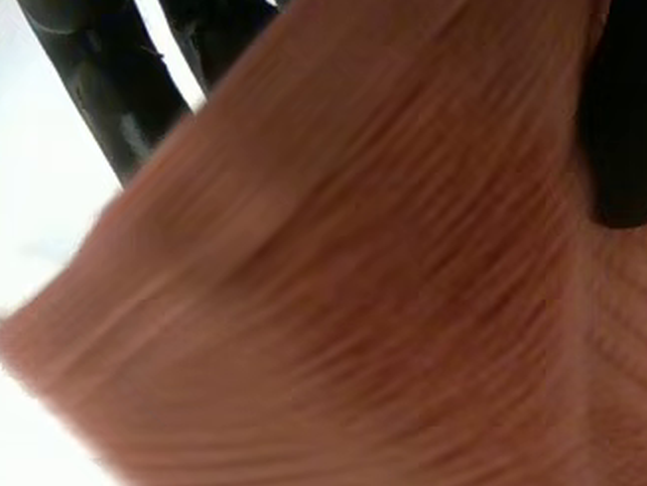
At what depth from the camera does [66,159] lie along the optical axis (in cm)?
43.8

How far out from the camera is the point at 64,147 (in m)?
0.446

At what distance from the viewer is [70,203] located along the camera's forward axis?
0.414 m

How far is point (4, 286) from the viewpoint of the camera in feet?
1.394
